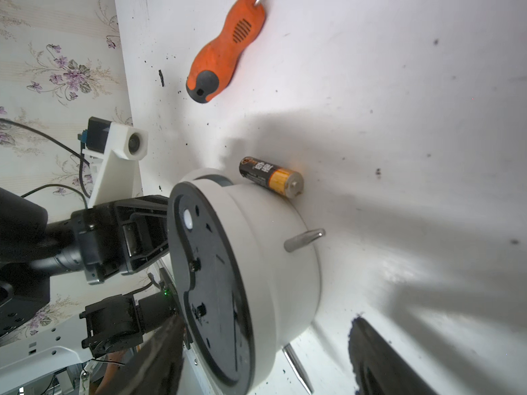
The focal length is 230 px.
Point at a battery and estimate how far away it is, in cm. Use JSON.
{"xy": [270, 177], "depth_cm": 13.1}
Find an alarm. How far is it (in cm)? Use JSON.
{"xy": [244, 280], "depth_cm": 10.0}
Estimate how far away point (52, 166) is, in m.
0.565
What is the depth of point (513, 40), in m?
0.059
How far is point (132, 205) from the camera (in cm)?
21.0
